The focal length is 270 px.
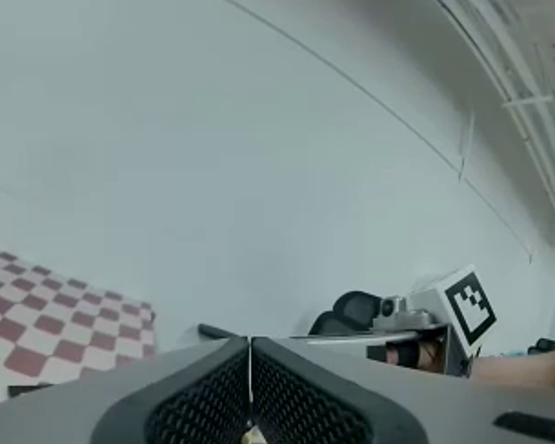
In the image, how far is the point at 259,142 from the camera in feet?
3.767

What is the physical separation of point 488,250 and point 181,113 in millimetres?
2675

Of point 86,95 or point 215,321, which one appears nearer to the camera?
point 86,95

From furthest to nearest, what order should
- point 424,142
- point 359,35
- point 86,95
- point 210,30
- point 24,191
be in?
point 424,142
point 359,35
point 210,30
point 86,95
point 24,191

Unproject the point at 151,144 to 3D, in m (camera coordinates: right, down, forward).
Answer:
(-0.477, -0.293, 0.953)

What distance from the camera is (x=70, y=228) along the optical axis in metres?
0.840

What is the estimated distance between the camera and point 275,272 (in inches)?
48.44

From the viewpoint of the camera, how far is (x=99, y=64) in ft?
2.711

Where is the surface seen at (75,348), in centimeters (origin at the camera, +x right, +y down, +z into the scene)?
(-45.0, 29.9, 50.4)

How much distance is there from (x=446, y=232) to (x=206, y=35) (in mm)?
1931

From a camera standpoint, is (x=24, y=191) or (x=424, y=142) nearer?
(x=24, y=191)

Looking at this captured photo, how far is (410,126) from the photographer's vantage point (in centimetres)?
159.4

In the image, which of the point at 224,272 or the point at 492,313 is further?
the point at 224,272

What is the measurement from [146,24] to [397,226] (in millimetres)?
1648

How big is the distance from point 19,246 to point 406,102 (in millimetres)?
2117

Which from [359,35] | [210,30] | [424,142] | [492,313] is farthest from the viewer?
[424,142]

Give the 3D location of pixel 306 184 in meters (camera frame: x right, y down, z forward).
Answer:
(0.137, -0.173, 1.269)

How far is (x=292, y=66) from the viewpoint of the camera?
1.199 metres

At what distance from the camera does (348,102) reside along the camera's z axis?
1.359 metres

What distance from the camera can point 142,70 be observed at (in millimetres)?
907

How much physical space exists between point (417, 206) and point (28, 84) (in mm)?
2081

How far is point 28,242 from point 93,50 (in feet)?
2.575

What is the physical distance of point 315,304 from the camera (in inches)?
52.91
